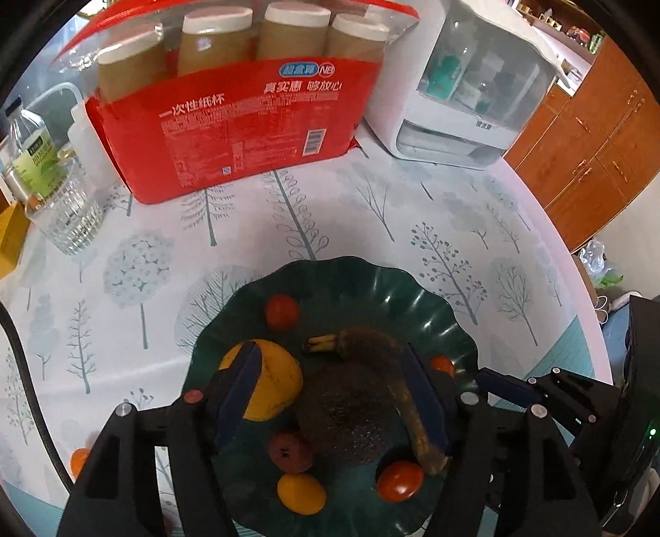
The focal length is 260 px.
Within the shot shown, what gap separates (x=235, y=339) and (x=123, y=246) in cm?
17.0

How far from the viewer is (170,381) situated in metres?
0.161

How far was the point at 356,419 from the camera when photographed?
125 millimetres

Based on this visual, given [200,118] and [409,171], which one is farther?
[409,171]

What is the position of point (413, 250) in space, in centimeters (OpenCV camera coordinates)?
(8.9, -2.0, 26.5)

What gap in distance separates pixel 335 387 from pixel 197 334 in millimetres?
124

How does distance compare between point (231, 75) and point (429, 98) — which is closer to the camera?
point (231, 75)

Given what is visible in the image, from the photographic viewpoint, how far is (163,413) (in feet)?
0.220

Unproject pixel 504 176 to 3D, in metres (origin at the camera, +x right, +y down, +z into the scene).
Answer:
(0.353, -0.190, 0.411)

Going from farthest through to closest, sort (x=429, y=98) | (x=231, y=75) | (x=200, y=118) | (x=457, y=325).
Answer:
(x=429, y=98)
(x=457, y=325)
(x=200, y=118)
(x=231, y=75)

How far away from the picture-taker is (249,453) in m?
0.142

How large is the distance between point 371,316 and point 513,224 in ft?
1.031

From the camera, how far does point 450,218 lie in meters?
0.305

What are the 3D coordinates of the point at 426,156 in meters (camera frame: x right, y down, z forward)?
(0.146, -0.172, 0.346)

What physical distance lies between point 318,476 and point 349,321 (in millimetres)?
128

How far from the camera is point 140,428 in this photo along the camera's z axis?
0.187 ft

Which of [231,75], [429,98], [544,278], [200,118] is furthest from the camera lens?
[544,278]

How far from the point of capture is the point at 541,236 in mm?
351

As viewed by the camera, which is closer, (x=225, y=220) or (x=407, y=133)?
(x=225, y=220)

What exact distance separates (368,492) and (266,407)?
11.5cm

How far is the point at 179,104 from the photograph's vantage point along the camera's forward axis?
145mm

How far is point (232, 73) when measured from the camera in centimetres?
14.6

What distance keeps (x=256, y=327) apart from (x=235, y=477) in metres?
0.117
